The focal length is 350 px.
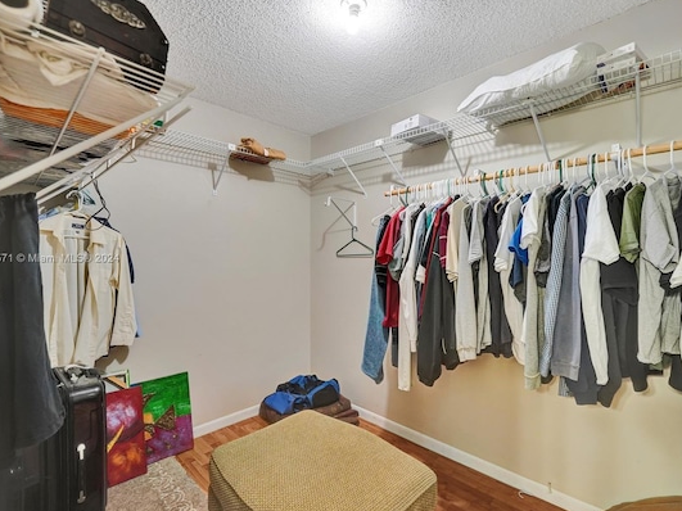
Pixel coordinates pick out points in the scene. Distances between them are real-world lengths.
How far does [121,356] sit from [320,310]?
57.7 inches

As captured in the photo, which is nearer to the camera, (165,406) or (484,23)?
(484,23)

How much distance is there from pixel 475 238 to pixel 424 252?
28 cm

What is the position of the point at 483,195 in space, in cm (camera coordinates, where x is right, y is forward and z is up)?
(75, 181, 31)

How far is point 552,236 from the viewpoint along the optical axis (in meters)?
1.41

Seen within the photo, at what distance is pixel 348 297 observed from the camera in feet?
9.52

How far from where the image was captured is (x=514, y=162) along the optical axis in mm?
1952

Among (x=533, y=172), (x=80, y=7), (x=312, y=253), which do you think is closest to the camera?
(x=80, y=7)

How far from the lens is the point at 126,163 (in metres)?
2.28

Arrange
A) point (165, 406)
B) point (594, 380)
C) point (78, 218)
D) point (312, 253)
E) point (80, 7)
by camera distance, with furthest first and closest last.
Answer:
point (312, 253), point (165, 406), point (78, 218), point (594, 380), point (80, 7)

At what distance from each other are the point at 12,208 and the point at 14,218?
2 centimetres

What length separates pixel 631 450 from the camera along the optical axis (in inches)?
60.6

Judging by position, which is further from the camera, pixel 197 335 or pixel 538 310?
pixel 197 335

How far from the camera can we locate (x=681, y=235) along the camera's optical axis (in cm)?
118

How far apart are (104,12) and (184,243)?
6.28 ft

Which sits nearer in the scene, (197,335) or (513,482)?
(513,482)

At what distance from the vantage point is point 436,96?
233 centimetres

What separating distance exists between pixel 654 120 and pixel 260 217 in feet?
8.28

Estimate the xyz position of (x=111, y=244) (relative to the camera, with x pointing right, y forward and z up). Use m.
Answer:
(-1.27, 2.08, 0.06)

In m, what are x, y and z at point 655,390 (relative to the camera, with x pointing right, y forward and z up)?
(1.41, 1.48, -0.61)

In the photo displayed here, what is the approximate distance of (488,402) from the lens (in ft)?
6.71

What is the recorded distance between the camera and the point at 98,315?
2.02 meters

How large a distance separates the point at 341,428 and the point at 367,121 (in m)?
2.20
